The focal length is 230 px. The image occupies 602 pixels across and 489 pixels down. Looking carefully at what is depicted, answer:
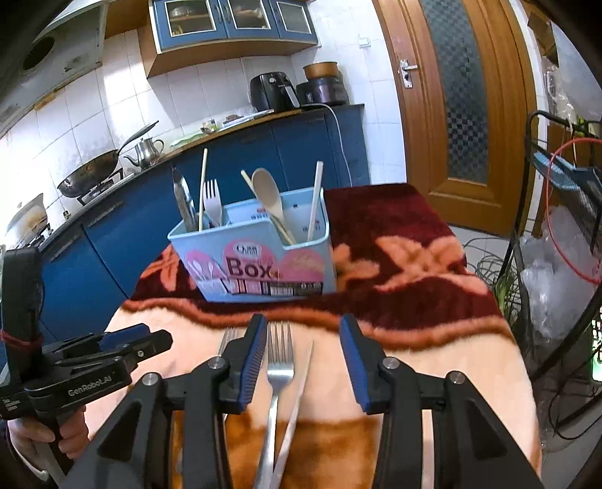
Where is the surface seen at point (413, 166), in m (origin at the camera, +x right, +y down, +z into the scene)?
(0.679, -0.575, 1.203)

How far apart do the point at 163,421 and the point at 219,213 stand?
0.262m

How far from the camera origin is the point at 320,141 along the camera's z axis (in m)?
1.122

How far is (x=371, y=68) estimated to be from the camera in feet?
3.333

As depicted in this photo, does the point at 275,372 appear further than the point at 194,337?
No

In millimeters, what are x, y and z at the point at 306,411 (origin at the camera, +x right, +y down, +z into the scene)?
(4, 124, 161)

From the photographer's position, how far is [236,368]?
78 millimetres

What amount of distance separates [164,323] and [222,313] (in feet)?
0.319

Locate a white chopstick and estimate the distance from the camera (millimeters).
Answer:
(315, 199), 248 millimeters

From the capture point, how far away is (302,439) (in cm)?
14.1

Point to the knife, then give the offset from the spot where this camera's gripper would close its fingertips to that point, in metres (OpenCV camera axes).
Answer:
(297, 391), offset (-0.004, 0.077, 0.049)

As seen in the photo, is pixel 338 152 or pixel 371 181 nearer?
pixel 338 152

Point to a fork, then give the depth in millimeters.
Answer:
(277,372), 196 millimeters

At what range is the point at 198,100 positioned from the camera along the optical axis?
1004mm

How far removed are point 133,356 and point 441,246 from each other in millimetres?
366

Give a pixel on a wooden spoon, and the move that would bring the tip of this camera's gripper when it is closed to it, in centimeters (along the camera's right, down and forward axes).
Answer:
[268, 199], offset (-3.9, -10.7, 12.7)

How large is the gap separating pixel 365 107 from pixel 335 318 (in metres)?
1.528

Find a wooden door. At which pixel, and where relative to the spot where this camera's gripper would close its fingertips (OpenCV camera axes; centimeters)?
(463, 105), offset (85.8, -86.2, 65.5)

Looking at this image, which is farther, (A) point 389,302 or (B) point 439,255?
(B) point 439,255

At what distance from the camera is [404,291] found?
236 millimetres

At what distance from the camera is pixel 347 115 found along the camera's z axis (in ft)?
3.921

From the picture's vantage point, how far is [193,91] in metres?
0.955
